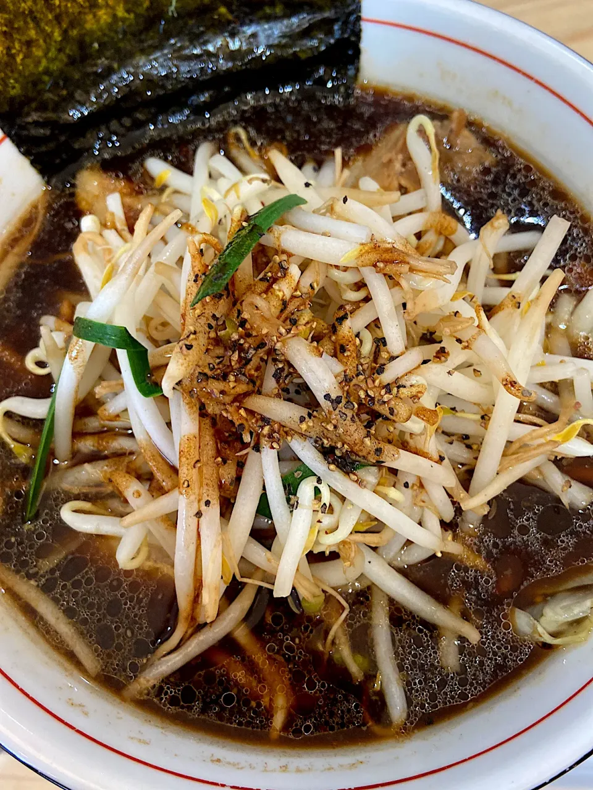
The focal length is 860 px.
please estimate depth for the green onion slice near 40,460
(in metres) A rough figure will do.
around 0.23 metres
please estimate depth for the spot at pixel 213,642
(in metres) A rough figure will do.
around 0.22 metres
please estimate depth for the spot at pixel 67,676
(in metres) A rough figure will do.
around 0.22 metres
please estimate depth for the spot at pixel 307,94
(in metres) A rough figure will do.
around 0.28 metres
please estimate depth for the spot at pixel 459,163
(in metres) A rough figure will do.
around 0.27 metres
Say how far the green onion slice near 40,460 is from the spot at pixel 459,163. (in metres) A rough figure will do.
around 0.16 metres
